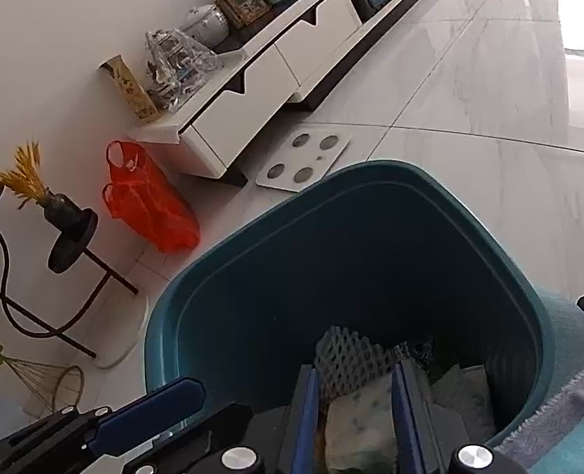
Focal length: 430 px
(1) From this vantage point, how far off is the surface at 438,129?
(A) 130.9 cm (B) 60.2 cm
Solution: A
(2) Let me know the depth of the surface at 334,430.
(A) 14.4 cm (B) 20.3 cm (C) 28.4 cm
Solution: C
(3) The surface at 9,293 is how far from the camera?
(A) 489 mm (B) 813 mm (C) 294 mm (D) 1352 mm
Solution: D
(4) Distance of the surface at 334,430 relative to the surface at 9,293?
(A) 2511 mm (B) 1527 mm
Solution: B
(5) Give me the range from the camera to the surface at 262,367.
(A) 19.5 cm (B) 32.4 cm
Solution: B
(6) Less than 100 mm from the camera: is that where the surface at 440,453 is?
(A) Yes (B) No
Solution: A
